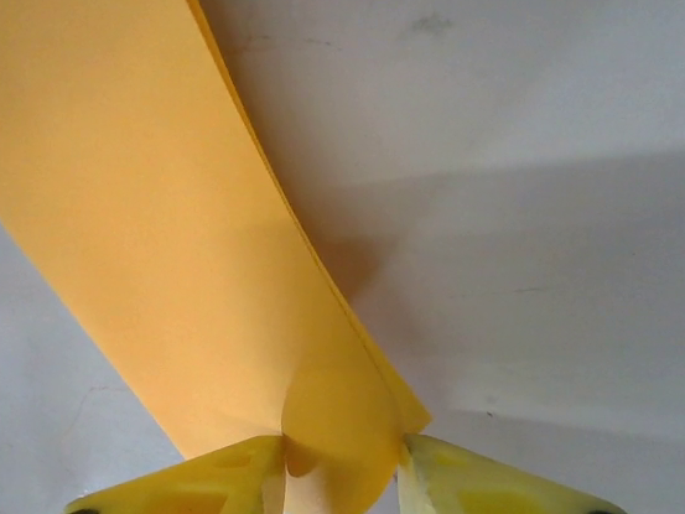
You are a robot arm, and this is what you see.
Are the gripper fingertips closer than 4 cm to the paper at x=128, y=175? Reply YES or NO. NO
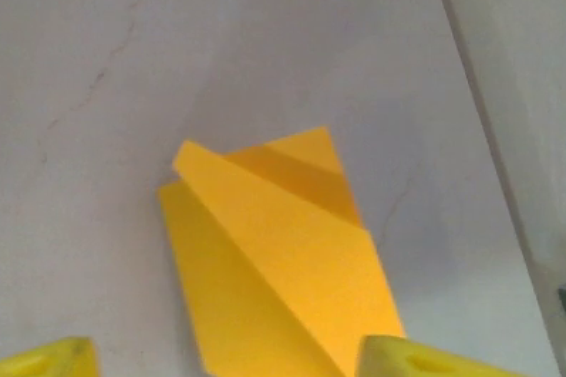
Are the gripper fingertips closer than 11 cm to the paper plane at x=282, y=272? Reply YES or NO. NO
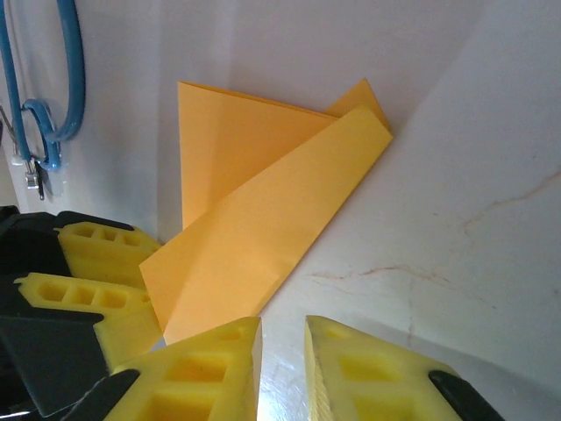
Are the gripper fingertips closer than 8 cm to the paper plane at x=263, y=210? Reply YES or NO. YES
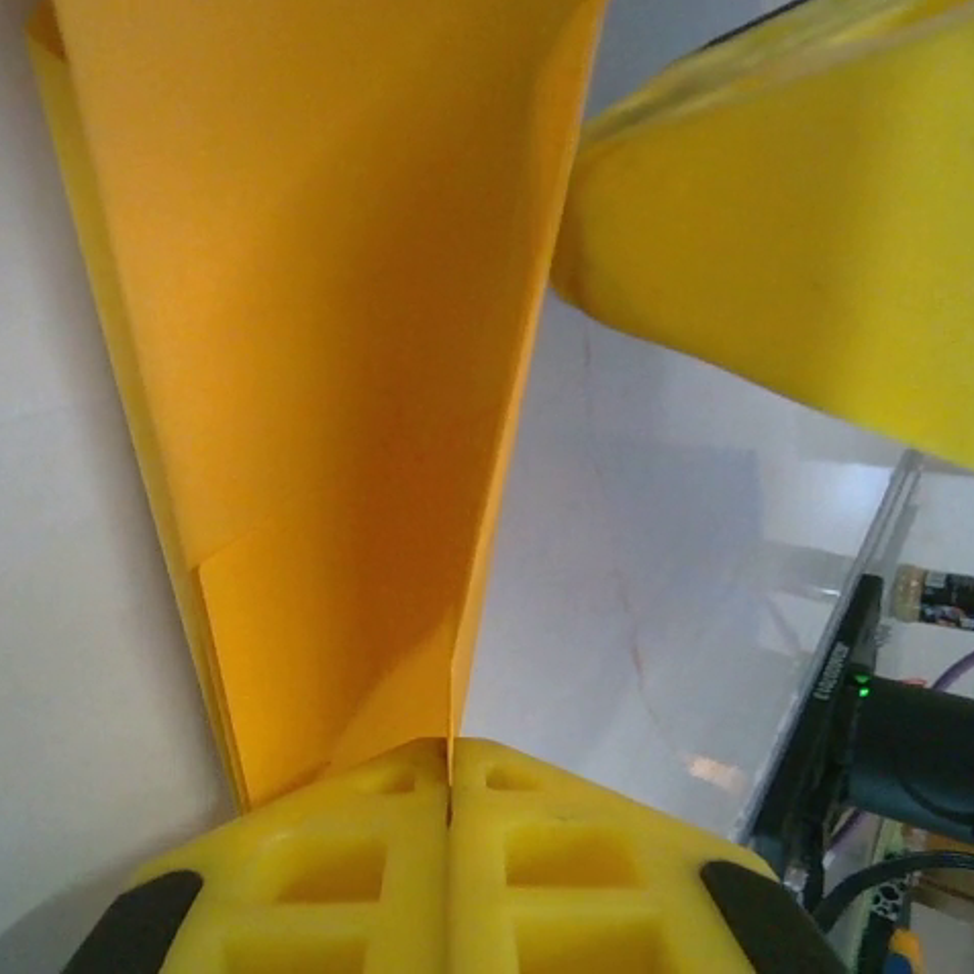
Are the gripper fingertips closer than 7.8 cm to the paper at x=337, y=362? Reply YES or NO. YES
